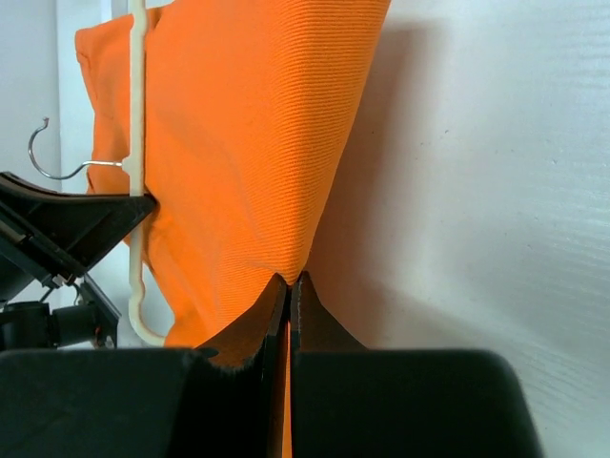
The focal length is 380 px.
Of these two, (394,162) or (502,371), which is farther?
(394,162)

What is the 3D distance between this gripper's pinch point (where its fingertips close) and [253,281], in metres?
0.024

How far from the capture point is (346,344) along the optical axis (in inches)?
3.10

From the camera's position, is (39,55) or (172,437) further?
(39,55)

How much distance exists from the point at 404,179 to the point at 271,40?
0.300 feet

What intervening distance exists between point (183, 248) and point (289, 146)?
0.181 m

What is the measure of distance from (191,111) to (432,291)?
0.569 ft

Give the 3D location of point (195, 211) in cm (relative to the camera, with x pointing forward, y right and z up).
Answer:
(24.5, -7.2, 1.3)

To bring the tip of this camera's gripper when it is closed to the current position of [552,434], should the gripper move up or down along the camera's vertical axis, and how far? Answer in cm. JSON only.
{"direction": "down", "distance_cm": 6.3}

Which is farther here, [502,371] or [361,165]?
[361,165]

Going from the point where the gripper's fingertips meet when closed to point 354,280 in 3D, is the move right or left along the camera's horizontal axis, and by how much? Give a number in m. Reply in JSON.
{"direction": "right", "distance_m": 0.033}

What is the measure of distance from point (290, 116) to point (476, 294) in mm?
112

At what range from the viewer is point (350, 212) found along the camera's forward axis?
218 millimetres

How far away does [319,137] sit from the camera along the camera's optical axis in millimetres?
141

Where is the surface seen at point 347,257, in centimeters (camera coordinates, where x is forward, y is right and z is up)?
(22.2, 2.4, -1.5)

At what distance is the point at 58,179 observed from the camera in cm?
78.7

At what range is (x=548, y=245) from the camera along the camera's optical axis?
146 millimetres

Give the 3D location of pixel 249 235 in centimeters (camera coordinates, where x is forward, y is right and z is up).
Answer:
(16.8, -2.6, -0.2)

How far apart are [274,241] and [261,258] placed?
12 millimetres

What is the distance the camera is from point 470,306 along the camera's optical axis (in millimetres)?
171

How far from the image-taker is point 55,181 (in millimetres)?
788

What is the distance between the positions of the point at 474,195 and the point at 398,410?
154 millimetres

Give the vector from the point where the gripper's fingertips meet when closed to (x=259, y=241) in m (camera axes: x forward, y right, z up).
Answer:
(0.009, -0.014, 0.015)

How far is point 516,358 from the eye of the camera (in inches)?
6.24

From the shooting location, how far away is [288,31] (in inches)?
5.32

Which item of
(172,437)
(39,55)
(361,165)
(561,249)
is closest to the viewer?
(172,437)

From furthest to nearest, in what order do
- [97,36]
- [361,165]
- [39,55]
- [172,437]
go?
1. [39,55]
2. [97,36]
3. [361,165]
4. [172,437]
